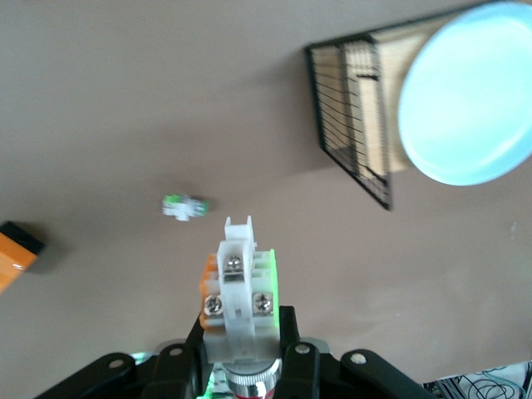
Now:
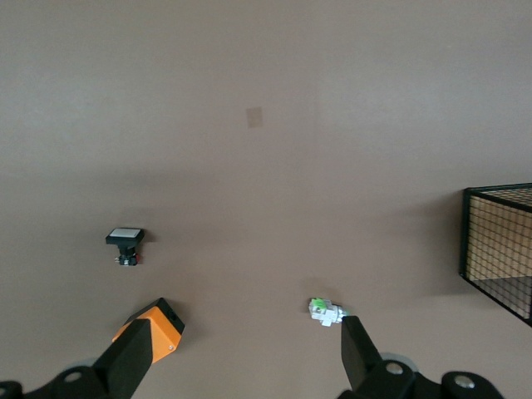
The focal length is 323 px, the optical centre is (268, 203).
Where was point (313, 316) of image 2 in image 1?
[166, 212]
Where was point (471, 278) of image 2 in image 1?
[328, 148]
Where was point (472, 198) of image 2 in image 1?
[313, 53]
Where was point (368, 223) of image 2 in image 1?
[205, 102]
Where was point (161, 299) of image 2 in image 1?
[8, 223]
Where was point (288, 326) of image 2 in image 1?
[153, 228]
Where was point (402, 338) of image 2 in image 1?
[275, 222]
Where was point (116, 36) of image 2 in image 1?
out of view
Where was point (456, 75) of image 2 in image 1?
out of view
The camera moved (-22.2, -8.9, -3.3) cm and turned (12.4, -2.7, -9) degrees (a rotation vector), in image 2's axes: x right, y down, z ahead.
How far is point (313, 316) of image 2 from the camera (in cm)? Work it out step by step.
Match in image 1: (166, 212)
Lens distortion: small
Corrected for the turn = (166, 212) rotated by (-12.4, 2.7, 9) degrees = (175, 267)
Shift in x = 175 − 313 = -138 px
Pixels from centre = 175 − 268 = -93 px
Depth = (focal length × move right − pixels from centre × move ahead) / shift = (323 × (-22.2) − (-93) × (-3.3)) / (-138) = (-7170.6 − 306.9) / (-138) = -7477.5 / (-138) = 54.2 cm
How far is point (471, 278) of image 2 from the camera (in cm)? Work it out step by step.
Match in image 1: (328, 148)
Lens distortion: small
Corrected for the turn = (328, 148) rotated by (-12.4, 2.7, 9) degrees = (346, 229)
Shift in x = 346 − 471 = -125 px
Pixels from centre = 346 − 268 = 78 px
Depth = (focal length × move right − pixels from centre × move ahead) / shift = (323 × (-22.2) − 78 × (-3.3)) / (-125) = (-7170.6 − (-257.4)) / (-125) = -6913.2 / (-125) = 55.3 cm
